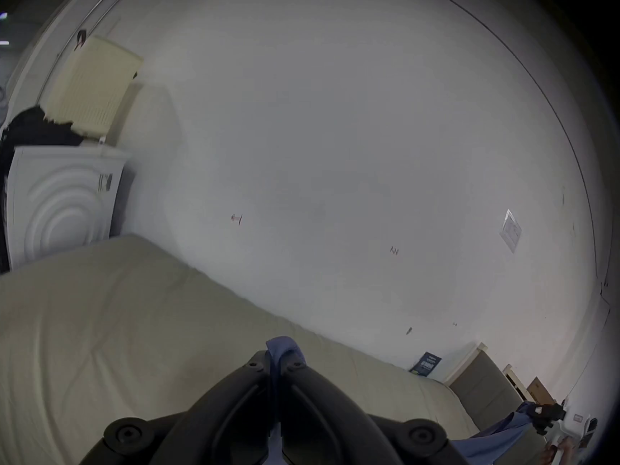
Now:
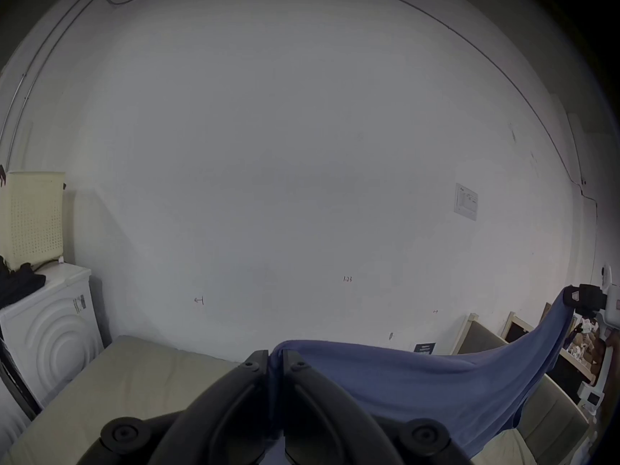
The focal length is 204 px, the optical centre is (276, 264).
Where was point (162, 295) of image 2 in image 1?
[196, 204]
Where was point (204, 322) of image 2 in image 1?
[230, 246]
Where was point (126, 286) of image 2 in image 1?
[159, 185]
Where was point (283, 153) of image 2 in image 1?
[371, 112]
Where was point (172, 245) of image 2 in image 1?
[230, 154]
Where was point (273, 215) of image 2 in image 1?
[345, 160]
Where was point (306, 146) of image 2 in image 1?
[393, 115]
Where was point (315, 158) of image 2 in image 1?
[398, 128]
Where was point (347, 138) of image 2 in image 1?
[429, 124]
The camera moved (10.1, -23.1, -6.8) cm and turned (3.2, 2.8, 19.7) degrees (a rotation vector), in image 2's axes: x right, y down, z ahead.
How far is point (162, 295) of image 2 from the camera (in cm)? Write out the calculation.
Same point in image 1: (196, 204)
Lens distortion: too large to triangulate
Depth ≈ 88.9 cm
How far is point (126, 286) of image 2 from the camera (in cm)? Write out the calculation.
Same point in image 1: (159, 185)
Lens distortion: too large to triangulate
Depth ≈ 88.4 cm
